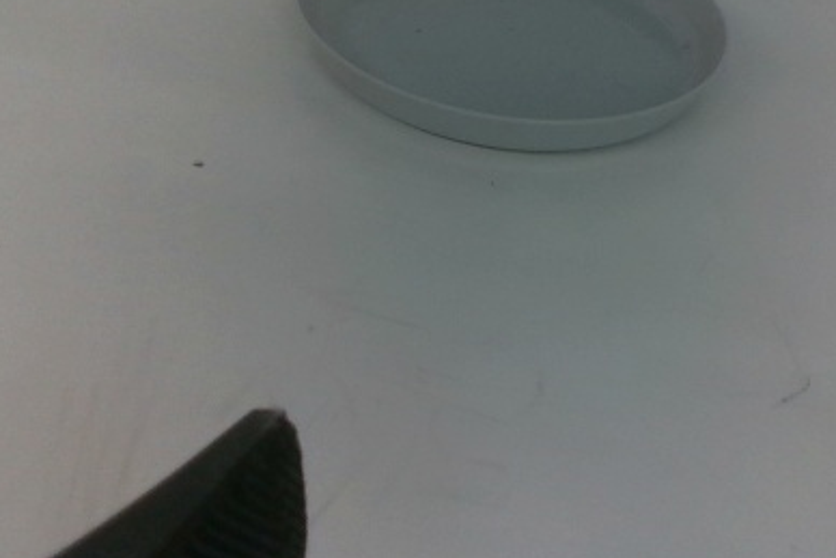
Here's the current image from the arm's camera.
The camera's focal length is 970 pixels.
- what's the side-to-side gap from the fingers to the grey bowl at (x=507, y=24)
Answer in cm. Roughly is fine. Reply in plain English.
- For the fingers to line up with the grey bowl at (x=507, y=24), the hand should shift 2 cm to the left.
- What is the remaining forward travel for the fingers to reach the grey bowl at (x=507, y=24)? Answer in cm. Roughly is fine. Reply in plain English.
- The approach depth from the fingertips to the grey bowl at (x=507, y=24) is about 34 cm.
